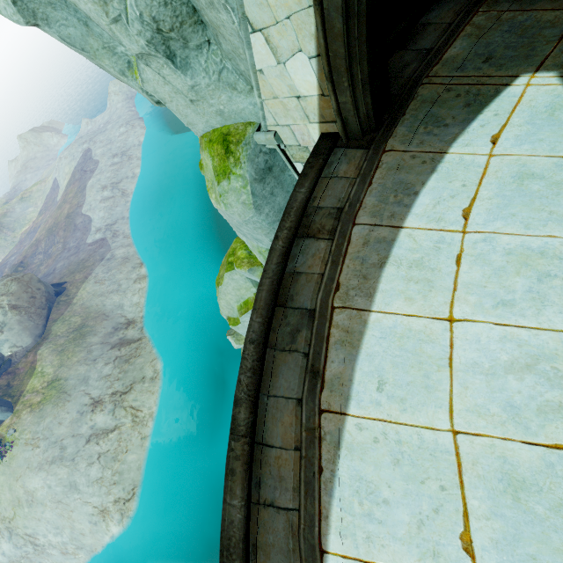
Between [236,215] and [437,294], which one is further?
[236,215]

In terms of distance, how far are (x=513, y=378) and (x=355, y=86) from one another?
10.0 feet

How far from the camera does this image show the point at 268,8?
2631mm

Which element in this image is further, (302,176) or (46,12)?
(46,12)

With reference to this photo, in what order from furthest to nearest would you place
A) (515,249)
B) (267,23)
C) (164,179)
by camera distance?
(164,179), (267,23), (515,249)

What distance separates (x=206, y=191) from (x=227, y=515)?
39.8 m

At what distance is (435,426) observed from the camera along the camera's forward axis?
7.11 feet

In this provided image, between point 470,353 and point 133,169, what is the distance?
50468mm

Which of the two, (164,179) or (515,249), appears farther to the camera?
(164,179)

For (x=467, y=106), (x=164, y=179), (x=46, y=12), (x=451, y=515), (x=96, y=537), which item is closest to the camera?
(x=451, y=515)

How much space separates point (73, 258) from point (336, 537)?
42.6 m

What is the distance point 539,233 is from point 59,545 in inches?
1330

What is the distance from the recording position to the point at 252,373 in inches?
119

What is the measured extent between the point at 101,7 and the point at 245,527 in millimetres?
5834

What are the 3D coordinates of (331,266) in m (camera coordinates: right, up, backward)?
(0.55, 0.17, -3.12)

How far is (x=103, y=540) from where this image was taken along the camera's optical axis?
2147 centimetres

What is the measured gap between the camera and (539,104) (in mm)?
2650

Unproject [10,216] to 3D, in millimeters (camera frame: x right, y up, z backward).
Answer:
(-51530, 12317, -53625)

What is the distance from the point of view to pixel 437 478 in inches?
80.8

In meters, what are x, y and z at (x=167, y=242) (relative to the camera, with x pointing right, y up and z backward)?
(-13.85, 4.76, -34.22)

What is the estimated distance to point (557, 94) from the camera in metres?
2.60

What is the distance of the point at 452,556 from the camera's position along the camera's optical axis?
188 centimetres

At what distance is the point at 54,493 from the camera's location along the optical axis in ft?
68.9
